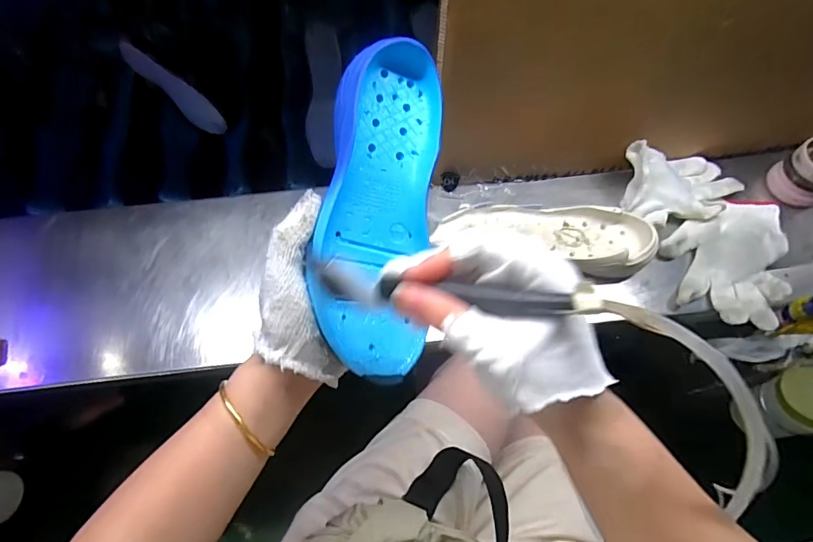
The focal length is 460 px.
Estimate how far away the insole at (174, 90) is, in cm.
72.7
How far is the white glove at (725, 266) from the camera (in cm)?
56.4
